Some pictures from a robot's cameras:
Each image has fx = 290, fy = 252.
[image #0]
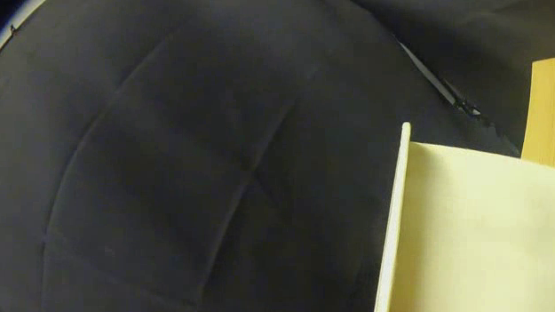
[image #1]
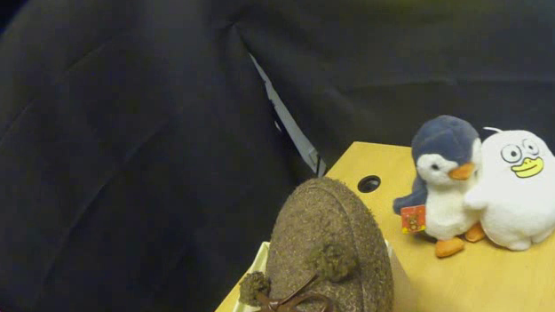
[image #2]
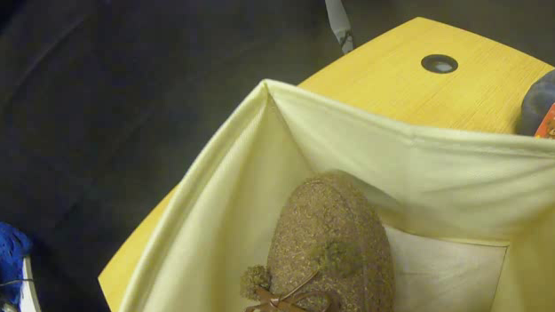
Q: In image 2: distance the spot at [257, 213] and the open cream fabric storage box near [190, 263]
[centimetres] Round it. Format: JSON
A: {"estimate_cm": 6}
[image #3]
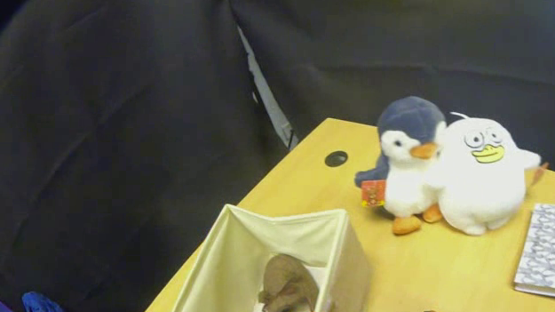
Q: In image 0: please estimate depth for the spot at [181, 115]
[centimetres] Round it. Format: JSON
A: {"estimate_cm": 58}
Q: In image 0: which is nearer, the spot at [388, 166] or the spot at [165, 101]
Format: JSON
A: {"estimate": "spot at [165, 101]"}
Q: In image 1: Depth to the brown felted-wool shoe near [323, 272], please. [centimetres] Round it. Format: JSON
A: {"estimate_cm": 12}
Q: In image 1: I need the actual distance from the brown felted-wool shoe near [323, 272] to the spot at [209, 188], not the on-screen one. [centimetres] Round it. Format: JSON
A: {"estimate_cm": 86}
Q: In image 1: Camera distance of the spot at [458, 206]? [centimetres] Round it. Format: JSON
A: {"estimate_cm": 34}
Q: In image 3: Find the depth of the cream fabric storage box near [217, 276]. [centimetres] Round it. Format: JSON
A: {"estimate_cm": 38}
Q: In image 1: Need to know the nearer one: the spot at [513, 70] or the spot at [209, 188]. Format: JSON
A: {"estimate": "spot at [513, 70]"}
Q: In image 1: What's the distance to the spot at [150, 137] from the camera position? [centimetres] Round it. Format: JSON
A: {"estimate_cm": 83}
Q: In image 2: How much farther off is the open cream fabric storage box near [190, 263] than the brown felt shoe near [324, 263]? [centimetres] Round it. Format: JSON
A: {"estimate_cm": 2}
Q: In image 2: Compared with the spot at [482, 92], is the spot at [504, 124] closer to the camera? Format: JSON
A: {"estimate": true}
